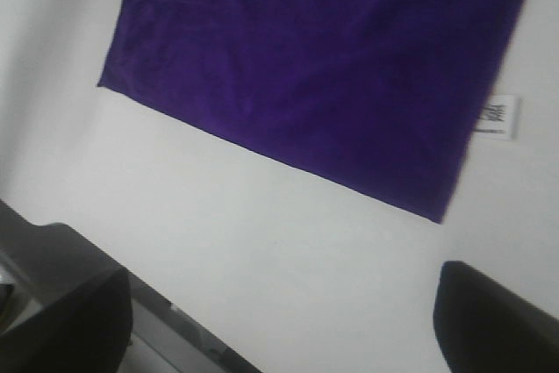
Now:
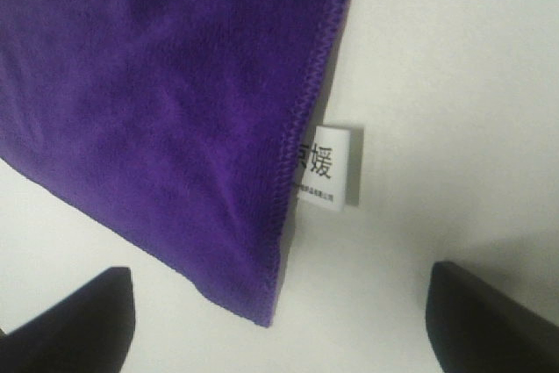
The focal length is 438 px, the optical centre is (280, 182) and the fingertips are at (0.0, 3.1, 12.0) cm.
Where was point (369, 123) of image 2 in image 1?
[526, 96]
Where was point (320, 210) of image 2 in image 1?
[491, 142]
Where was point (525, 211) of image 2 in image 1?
out of view
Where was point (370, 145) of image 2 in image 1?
[526, 107]
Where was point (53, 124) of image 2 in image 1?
[267, 100]
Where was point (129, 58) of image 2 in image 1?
[354, 58]
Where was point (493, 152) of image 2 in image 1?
out of view
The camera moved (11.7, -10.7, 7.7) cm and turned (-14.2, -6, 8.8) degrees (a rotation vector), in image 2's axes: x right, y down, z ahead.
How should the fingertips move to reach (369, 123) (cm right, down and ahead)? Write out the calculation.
Same point in image 1: (526, 96)
Lens distortion: small
With the camera's turn undone = (526, 96) rotated by (14.2, 6, -8.8) degrees = (591, -85)
Disparity in x = 591 - 369 = 222 px
Pixels from centre = 591 - 280 = 311 px
Depth = (focal length * move right - pixels from centre * move ahead) / disparity = (438 * 11.7 - 311 * 7.7) / 222 = (5124.6 - 2394.7) / 222 = 2729.9 / 222 = 12.3 cm
Right of the camera = (x - centre x) * depth / focal length = (369 - 280) * 12.3 / 438 = 2.5 cm
Down from the camera = (y - centre y) * depth / focal length = (123 - 182) * 12.3 / 438 = -1.7 cm
From the fingertips = (right, down, depth) - fingertips = (2.5, -1.7, 12.3) - (0.0, 3.1, 12.0) = (2.5, -4.8, 0.3) cm
Is that point where the fingertips would close? no
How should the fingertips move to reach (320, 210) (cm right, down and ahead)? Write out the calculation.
Same point in image 1: (491, 142)
Lens distortion: small
With the camera's turn undone = (491, 142) rotated by (14.2, 6, -8.8) degrees = (549, -19)
Disparity in x = 549 - 320 = 229 px
Pixels from centre = 549 - 280 = 269 px
Depth = (focal length * move right - pixels from centre * move ahead) / disparity = (438 * 11.7 - 269 * 7.7) / 229 = (5124.6 - 2071.3) / 229 = 3053.3 / 229 = 13.3 cm
Right of the camera = (x - centre x) * depth / focal length = (320 - 280) * 13.3 / 438 = 1.2 cm
Down from the camera = (y - centre y) * depth / focal length = (210 - 182) * 13.3 / 438 = 0.9 cm
From the fingertips = (right, down, depth) - fingertips = (1.2, 0.9, 13.3) - (0.0, 3.1, 12.0) = (1.2, -2.2, 1.3) cm
Is that point where the fingertips would close? no
